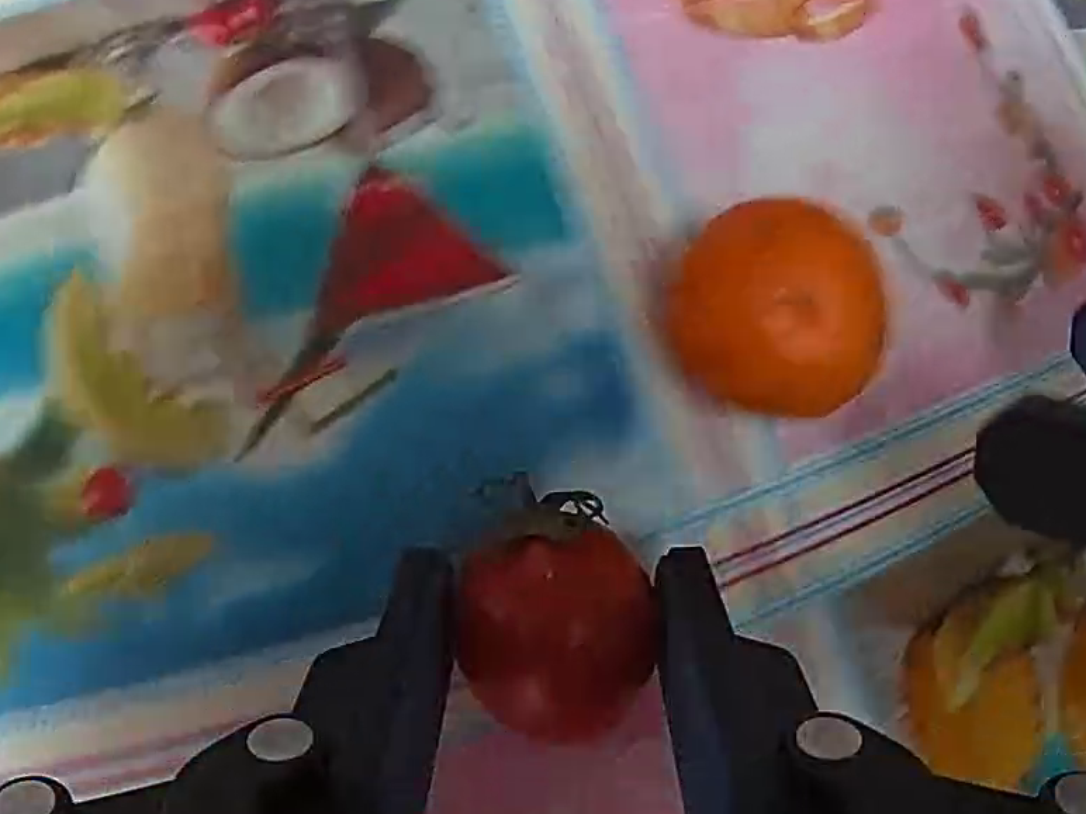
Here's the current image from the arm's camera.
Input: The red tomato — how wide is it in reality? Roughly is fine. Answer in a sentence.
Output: It measures about 0.03 m.
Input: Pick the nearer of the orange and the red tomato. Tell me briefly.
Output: The red tomato, by the look of it.
